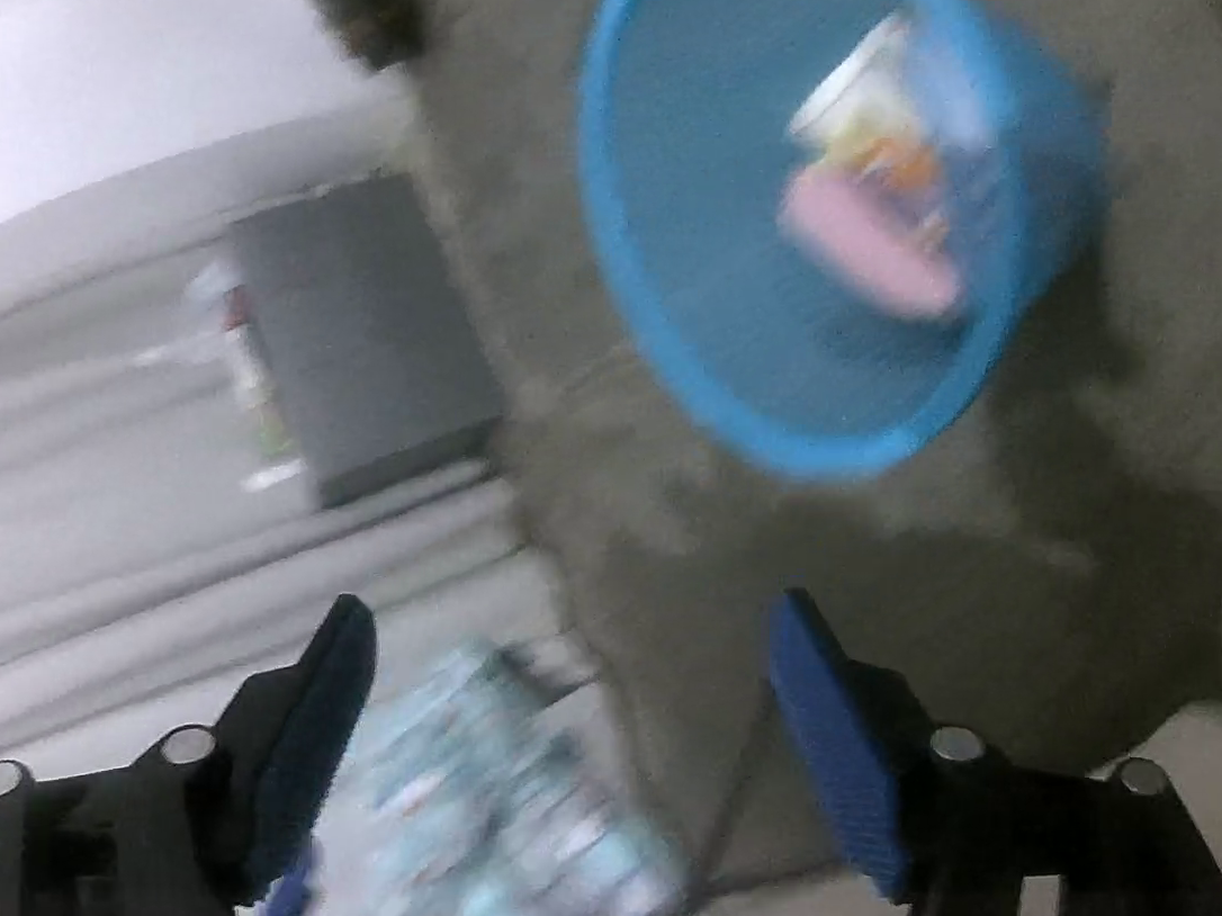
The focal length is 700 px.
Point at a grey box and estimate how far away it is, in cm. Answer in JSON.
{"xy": [364, 326], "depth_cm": 121.1}
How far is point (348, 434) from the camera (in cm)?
116.5
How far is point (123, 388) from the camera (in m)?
1.359
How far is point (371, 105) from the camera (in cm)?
120.9
